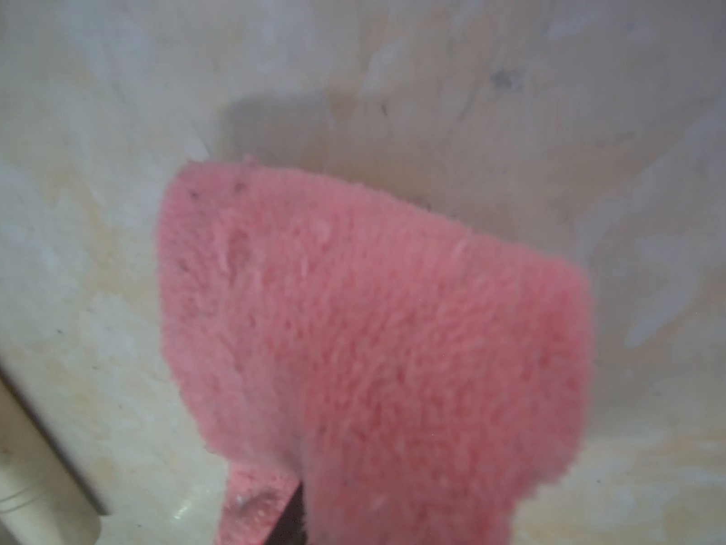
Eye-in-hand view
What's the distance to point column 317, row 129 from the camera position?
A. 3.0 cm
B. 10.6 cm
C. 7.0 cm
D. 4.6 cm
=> C.
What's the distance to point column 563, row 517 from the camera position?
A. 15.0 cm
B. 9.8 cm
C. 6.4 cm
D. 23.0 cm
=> B.
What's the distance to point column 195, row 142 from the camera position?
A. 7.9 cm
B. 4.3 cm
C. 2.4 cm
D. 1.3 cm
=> A.
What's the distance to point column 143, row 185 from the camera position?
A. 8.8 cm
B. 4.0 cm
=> A.
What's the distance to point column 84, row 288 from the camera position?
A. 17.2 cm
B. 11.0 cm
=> B.
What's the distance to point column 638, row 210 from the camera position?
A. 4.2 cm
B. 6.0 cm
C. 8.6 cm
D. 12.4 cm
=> B.
